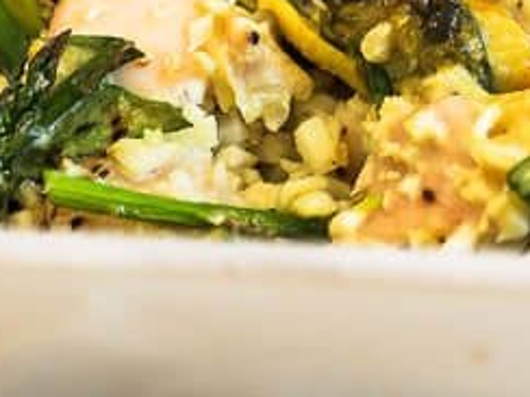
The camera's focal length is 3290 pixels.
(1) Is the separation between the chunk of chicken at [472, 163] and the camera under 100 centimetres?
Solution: yes
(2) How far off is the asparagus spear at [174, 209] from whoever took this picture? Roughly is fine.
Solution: approximately 56 centimetres
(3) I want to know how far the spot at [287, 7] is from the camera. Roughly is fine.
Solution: approximately 59 centimetres
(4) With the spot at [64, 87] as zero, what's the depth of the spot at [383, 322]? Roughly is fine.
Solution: approximately -8 centimetres
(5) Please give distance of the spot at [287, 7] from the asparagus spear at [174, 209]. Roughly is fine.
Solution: approximately 5 centimetres
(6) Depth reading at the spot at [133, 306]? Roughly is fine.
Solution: approximately 50 centimetres
